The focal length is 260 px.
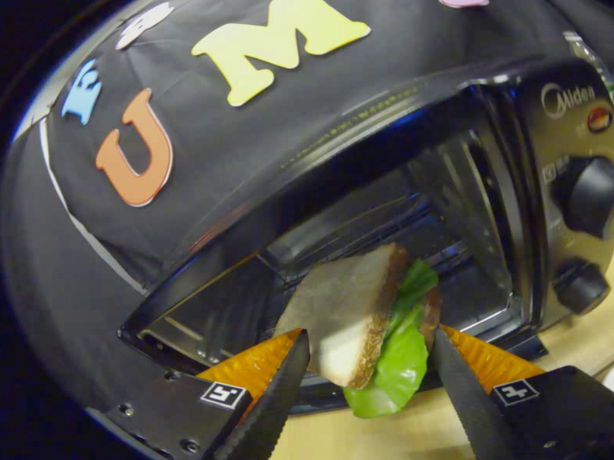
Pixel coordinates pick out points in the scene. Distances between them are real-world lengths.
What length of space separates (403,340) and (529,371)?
0.255 ft

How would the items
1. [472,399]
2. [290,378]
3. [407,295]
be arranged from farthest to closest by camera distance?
1. [407,295]
2. [290,378]
3. [472,399]

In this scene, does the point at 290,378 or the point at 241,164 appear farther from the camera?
the point at 241,164

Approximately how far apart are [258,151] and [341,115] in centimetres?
18.5

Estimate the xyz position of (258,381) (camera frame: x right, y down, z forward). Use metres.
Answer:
(-0.026, 0.074, 0.090)

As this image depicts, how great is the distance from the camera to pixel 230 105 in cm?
45.1

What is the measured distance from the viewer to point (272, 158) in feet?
1.609

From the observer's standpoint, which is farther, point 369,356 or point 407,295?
point 407,295

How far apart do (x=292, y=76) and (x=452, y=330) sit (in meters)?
0.525

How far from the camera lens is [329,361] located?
0.421 feet

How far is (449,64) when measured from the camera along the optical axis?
0.335 m

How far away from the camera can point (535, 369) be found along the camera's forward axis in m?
0.055

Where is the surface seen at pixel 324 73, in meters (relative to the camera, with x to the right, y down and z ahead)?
(0.013, -0.348, 0.400)

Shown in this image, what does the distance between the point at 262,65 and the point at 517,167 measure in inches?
21.11

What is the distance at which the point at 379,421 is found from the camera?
0.150 meters

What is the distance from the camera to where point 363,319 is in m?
0.132

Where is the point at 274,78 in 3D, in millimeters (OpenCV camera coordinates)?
(-88, -345, 420)

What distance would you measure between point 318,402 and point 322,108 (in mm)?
510

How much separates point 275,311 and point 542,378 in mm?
270

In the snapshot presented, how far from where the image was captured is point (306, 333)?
0.468 feet

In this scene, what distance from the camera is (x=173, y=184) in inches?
21.42

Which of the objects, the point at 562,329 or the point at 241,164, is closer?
the point at 562,329

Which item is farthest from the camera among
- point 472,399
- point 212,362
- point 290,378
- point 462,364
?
point 212,362
